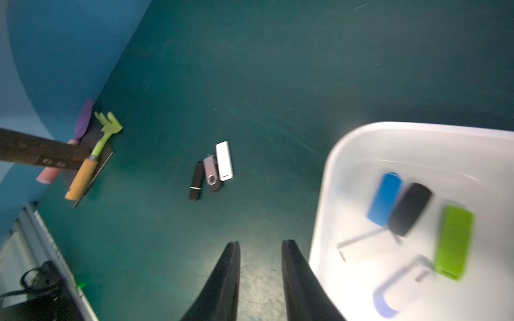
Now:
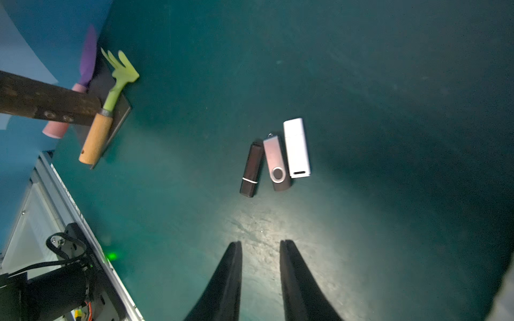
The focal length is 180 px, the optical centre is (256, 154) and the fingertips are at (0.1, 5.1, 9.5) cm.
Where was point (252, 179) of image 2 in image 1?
[196, 186]
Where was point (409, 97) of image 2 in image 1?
[282, 120]
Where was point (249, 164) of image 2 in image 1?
[195, 177]
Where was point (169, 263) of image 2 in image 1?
[133, 273]
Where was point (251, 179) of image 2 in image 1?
[196, 186]
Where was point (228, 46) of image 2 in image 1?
[184, 103]
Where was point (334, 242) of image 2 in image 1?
[249, 219]
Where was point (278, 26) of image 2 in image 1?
[214, 88]
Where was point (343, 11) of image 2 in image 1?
[248, 78]
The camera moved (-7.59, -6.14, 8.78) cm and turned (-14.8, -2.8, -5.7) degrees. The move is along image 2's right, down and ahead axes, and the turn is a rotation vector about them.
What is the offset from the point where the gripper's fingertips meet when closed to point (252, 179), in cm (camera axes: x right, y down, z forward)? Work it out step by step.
Same point in image 1: (196, 186)
Lens distortion: small
Without the rotation = (196, 186) rotated by (14.8, 2.8, 5.7) degrees = (206, 134)
Disparity in x = 206 - 252 = -46 px
Pixels from centre = 206 - 256 = -50 px
Depth = (focal length · move right - pixels from centre · move ahead) / disparity = (180 · (-7.59) - (-50) · 8.78) / (-46) = (-1366.2 - (-439)) / (-46) = -927.2 / (-46) = 20.2 cm
Right of the camera ≈ -0.4 cm
Down from the camera ≈ 2.6 cm
Offset = (right, down, depth) - fingertips = (-0.4, 2.6, 20.2) - (0.1, 5.1, 9.5) = (-0.5, -2.5, 10.7) cm
Would the fingertips close on that exact spot? no
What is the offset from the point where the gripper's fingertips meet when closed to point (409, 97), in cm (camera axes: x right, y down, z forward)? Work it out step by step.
Same point in image 1: (282, 120)
Lens distortion: small
Without the rotation = (282, 120) rotated by (14.8, 2.8, 5.7) degrees = (300, 71)
Disparity in x = 300 - 409 = -109 px
Pixels from centre = 300 - 256 = 44 px
Depth = (focal length · move right - pixels from centre · move ahead) / disparity = (180 · (-7.59) - 44 · 8.78) / (-109) = (-1366.2 - 386.32) / (-109) = -1752.52 / (-109) = 16.1 cm
Right of the camera ≈ 13.8 cm
Down from the camera ≈ -4.8 cm
Offset = (right, down, depth) - fingertips = (13.8, -4.8, 16.1) - (0.1, 5.1, 9.5) = (13.7, -9.9, 6.6) cm
Would the fingertips close on that exact spot? no
